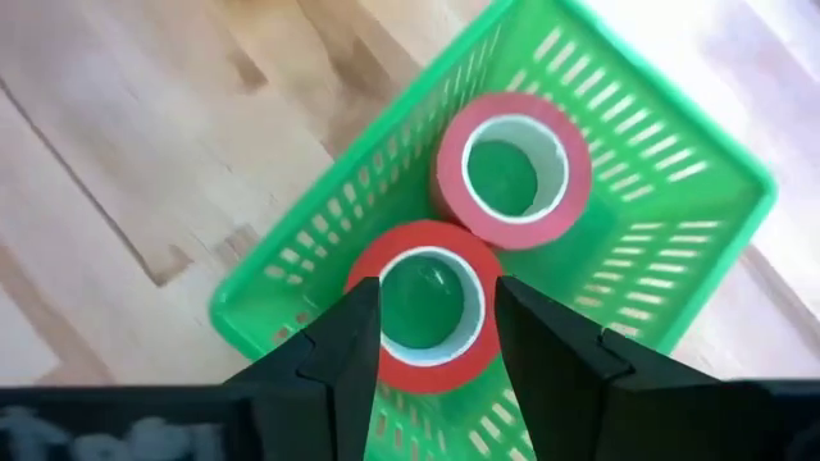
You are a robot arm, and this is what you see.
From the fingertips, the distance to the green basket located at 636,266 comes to 4 inches.
